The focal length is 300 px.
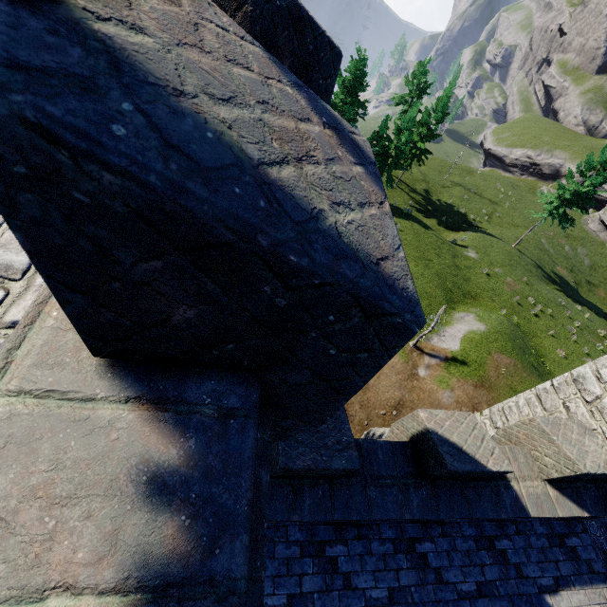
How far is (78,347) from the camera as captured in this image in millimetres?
1200

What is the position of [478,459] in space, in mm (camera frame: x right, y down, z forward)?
(3203, 2855, 5555)

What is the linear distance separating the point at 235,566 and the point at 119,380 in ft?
2.47

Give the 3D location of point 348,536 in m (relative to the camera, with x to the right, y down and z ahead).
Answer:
(0.98, 5.05, 6.58)

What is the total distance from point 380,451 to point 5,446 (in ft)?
20.6

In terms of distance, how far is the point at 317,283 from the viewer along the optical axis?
862 mm

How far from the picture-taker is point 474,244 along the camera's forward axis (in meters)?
36.4

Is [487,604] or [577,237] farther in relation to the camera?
[577,237]

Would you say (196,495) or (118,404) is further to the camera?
(118,404)

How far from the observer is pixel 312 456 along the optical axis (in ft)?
16.0

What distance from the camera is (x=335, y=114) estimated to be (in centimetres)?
169

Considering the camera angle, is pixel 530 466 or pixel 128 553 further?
pixel 530 466

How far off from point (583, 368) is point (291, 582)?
9.29 m

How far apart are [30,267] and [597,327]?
46194 mm

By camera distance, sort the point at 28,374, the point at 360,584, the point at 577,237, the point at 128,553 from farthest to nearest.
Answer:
1. the point at 577,237
2. the point at 360,584
3. the point at 28,374
4. the point at 128,553

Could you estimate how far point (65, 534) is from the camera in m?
0.88

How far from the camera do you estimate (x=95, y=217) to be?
670mm

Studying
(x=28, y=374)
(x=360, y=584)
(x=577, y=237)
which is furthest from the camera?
(x=577, y=237)

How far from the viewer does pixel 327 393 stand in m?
1.53

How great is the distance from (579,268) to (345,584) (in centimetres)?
5583

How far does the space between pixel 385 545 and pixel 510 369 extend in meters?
20.4

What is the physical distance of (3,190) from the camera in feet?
2.02

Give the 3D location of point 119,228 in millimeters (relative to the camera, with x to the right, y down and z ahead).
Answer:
(-422, -172, 694)
